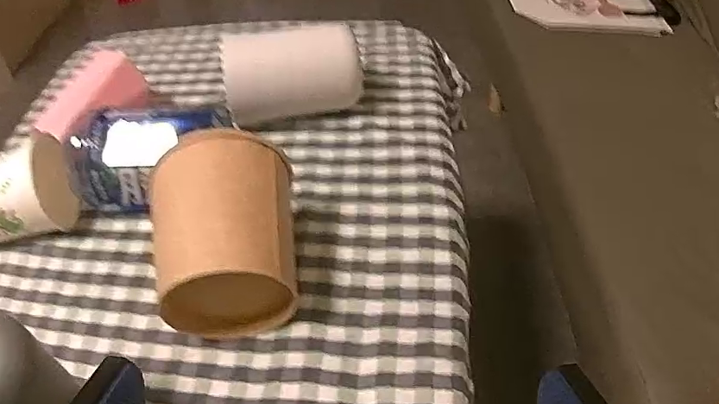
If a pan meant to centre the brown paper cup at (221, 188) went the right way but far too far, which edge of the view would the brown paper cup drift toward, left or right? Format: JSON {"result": "right"}
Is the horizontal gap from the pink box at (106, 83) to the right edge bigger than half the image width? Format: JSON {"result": "yes"}
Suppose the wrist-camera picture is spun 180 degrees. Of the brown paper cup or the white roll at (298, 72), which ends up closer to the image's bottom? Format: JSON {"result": "the white roll"}
